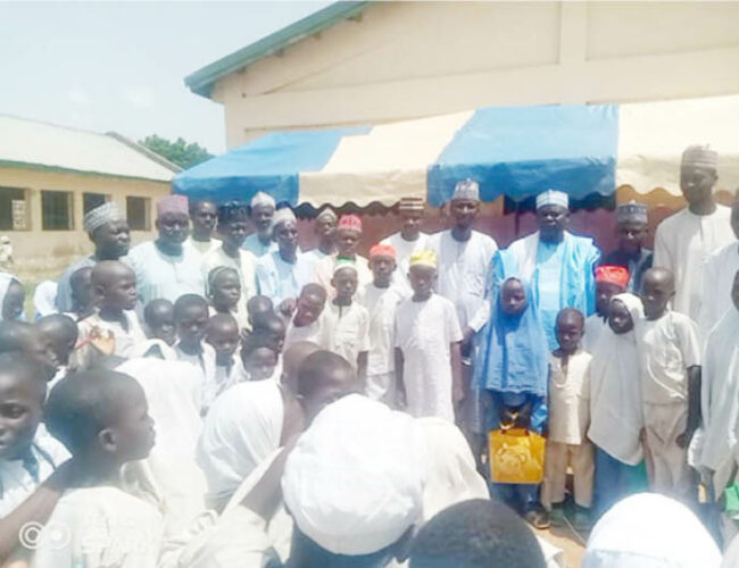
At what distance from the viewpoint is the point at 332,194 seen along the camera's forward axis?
20.6ft

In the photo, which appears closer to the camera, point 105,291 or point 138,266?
point 105,291

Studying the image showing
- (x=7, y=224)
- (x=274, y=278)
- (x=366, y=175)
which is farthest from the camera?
(x=7, y=224)

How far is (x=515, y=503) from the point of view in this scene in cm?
416

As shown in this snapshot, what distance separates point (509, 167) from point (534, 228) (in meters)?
1.35

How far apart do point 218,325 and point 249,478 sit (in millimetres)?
2233

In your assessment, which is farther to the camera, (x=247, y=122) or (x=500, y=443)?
(x=247, y=122)

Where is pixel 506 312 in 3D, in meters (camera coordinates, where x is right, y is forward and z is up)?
(0.84, 4.16, -0.18)

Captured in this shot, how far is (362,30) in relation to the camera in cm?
972

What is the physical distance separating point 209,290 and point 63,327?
4.38 ft

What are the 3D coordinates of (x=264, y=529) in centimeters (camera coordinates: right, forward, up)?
(-21, 137, -50)

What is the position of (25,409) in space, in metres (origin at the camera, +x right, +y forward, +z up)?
(-0.90, 1.79, -0.33)

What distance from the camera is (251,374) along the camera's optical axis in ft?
11.7

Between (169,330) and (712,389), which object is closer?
(712,389)

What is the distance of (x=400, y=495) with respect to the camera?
113 centimetres

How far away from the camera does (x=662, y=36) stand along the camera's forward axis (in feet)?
27.3

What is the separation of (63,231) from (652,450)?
17.7m

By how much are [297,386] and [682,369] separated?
244cm

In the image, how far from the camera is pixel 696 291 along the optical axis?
432 cm

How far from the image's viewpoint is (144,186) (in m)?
21.5

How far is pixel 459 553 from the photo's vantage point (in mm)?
1013

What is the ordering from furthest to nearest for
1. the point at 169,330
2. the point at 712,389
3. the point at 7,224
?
the point at 7,224, the point at 169,330, the point at 712,389

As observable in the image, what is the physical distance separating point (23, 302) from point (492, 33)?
715cm
